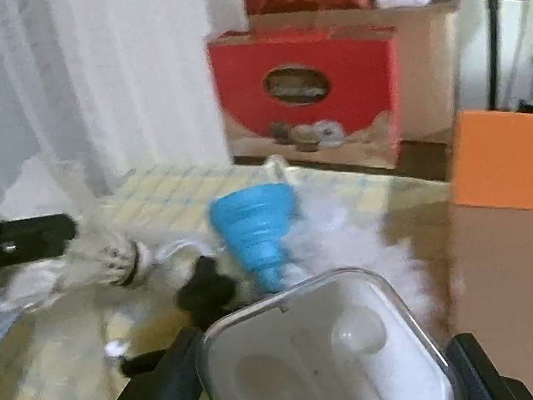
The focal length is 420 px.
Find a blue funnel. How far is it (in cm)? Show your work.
Pixel: (253, 217)
Edges: (214, 229), (282, 238)
Size in pixels = √((282 - 214)² + (238 - 229)²) = 69 px
Real size ≈ 4.7 cm
Depth = focal length × real size / size in pixels = 420 × 4.7 / 69 = 28.6 cm
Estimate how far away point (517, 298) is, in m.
0.28
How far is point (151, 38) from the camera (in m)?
0.47
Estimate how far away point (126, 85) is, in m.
0.45
